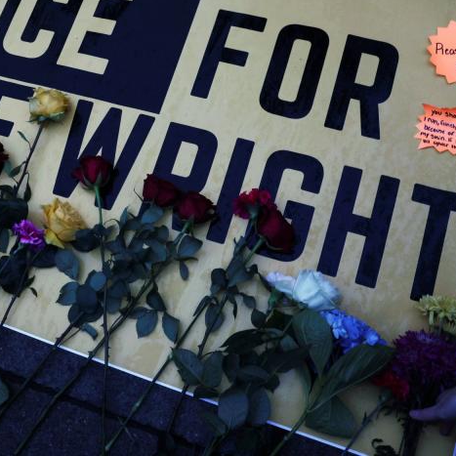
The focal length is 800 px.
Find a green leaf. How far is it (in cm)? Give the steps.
Pixel: (352, 370)
Edge pixels: (311, 407), (389, 347)
Size in the image = √((389 − 311)² + (407 − 347)²) = 98 px
Physical size ≈ 13.5 cm
Distance = focal length × physical size / size in the image = 800 × 13.5 / 98 = 110.2 cm
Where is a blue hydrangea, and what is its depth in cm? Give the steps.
Pixel: (351, 330)
Edge pixels: (320, 312), (385, 344)
Size in the image = √((385 − 320)² + (344 − 312)²) = 72 px
Physical size ≈ 10.2 cm
Distance = focal length × physical size / size in the image = 800 × 10.2 / 72 = 113.3 cm
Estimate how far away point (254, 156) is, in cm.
132.4
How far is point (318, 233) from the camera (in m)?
1.263
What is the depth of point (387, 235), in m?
1.242
